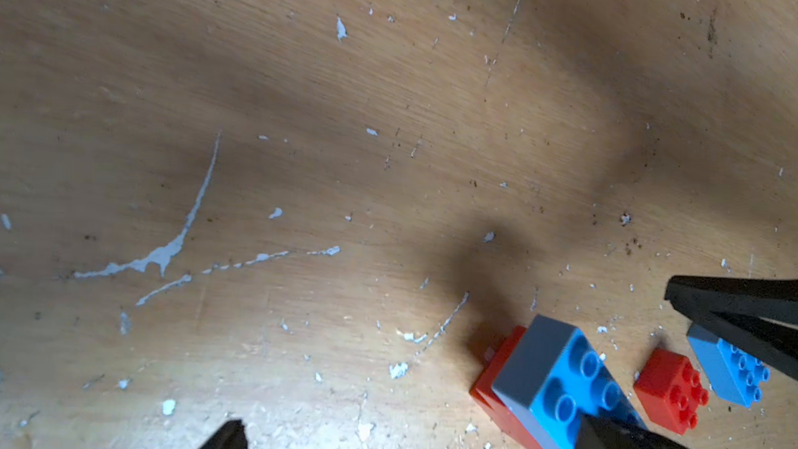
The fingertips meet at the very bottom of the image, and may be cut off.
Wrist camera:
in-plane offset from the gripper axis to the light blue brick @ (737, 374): right 8.8 inches, down 5.3 inches
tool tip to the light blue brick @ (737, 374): 11.6 inches
